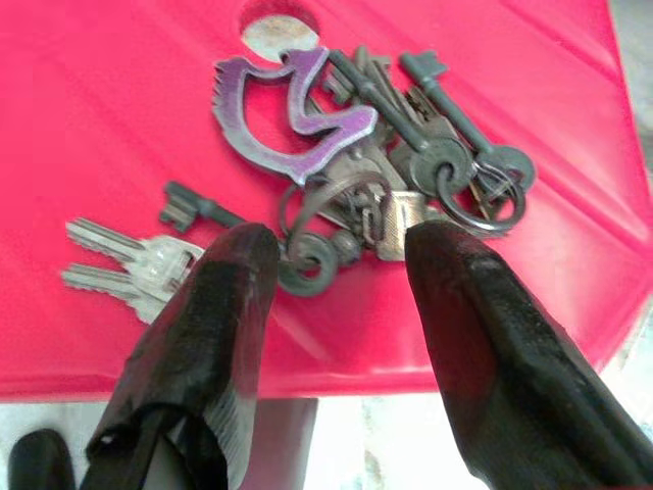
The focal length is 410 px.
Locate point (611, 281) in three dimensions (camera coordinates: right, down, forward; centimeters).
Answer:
(9.2, 1.3, 13.1)

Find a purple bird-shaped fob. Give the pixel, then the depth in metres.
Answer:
(291,113), 0.139 metres

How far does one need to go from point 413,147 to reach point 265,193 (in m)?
0.050

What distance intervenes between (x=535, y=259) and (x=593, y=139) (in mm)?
56

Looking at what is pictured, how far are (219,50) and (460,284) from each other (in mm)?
122

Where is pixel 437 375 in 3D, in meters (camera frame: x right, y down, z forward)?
(0.022, 0.027, 0.081)

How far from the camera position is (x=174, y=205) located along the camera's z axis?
0.414 ft

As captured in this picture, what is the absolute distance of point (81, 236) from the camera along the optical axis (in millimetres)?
121

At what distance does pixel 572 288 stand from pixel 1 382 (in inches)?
6.69

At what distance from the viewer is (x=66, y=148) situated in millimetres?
135

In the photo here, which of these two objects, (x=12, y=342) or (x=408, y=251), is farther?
(x=12, y=342)

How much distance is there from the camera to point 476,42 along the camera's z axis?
6.40 inches

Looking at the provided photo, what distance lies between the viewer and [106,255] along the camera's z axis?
0.121m

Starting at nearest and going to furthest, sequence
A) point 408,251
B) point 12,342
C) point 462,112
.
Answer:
1. point 408,251
2. point 12,342
3. point 462,112

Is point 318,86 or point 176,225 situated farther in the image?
point 318,86

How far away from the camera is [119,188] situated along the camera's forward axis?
0.431 feet

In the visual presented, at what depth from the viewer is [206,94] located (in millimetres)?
145

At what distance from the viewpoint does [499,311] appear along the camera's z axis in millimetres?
61
